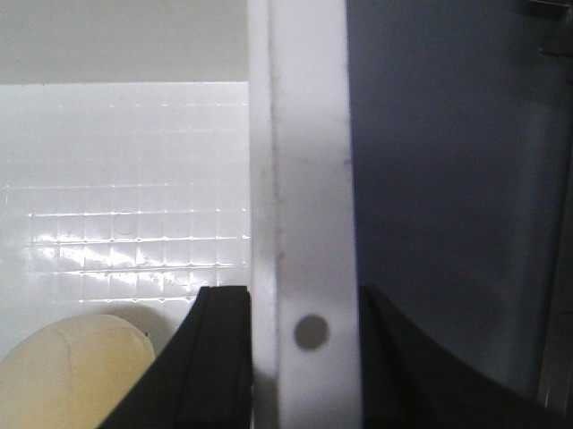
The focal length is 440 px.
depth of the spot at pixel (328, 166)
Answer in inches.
3.1

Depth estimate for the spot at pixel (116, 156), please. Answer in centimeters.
30.7

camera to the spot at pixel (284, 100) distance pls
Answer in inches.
3.2

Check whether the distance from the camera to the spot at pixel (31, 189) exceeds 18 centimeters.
yes

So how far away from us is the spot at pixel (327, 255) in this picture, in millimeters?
77

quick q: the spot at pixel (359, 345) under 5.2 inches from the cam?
yes

